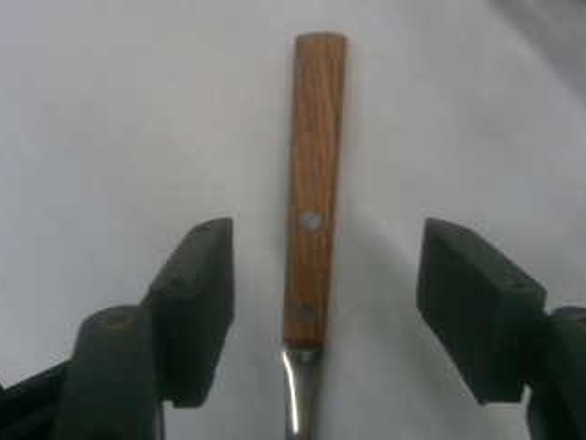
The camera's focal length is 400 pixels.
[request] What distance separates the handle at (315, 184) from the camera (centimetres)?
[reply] Its depth is about 12 centimetres.
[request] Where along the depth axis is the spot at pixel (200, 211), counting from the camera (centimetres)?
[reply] Maybe 14 centimetres.
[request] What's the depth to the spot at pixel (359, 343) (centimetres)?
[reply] Looks like 13 centimetres.
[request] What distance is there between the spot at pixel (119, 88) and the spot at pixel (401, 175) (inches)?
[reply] Approximately 4 inches.
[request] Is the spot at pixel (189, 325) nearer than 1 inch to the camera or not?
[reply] No
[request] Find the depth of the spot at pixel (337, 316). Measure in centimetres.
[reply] About 13 centimetres from the camera.
